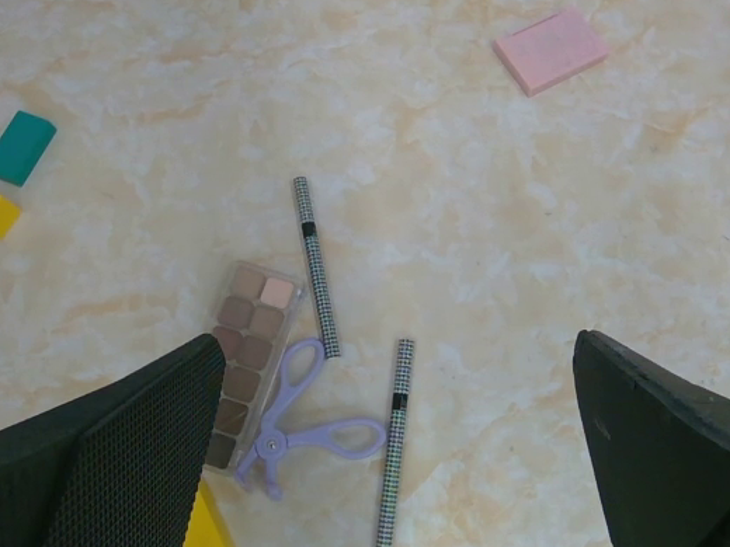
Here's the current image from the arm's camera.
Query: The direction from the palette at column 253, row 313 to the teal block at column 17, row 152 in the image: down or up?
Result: up
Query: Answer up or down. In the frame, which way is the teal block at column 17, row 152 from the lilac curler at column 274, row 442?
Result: up
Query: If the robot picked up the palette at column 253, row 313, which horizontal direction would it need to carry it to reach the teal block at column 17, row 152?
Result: left
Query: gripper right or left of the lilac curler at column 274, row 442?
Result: right
